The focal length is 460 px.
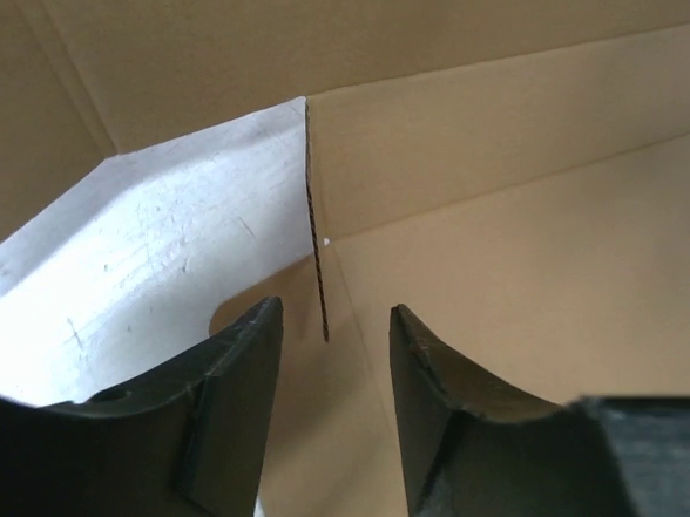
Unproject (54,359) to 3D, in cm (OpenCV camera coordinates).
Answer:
(-9.4, 3.3, 14.9)

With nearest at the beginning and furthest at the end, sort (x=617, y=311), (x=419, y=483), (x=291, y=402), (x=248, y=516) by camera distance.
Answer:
(x=419, y=483) < (x=248, y=516) < (x=291, y=402) < (x=617, y=311)

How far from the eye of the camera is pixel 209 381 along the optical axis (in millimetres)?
83

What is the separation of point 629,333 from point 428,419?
0.225 meters

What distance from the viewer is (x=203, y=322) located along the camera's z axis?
0.552 feet

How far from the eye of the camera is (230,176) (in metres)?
0.178

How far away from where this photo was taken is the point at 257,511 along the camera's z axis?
16.8 centimetres

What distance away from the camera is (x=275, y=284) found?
18.0 cm

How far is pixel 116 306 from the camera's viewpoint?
0.158 metres

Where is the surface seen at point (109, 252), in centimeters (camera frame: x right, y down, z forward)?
(-8.1, -0.2, 15.9)

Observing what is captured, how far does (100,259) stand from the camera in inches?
6.20

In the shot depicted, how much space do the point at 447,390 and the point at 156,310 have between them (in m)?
0.120

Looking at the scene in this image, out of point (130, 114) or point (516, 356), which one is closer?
point (130, 114)

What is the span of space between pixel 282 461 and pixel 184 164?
4.60 inches

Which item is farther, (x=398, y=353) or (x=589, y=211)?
(x=589, y=211)

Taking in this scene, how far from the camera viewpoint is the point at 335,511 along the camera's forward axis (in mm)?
177

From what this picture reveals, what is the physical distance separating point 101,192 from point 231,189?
0.045 m

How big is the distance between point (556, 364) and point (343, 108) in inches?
6.37

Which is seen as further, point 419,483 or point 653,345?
point 653,345

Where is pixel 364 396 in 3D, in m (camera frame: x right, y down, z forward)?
(0.008, 0.057, 0.189)

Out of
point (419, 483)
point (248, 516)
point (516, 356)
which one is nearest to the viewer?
point (419, 483)

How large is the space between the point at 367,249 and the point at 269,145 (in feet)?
0.193

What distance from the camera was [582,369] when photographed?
0.235 metres
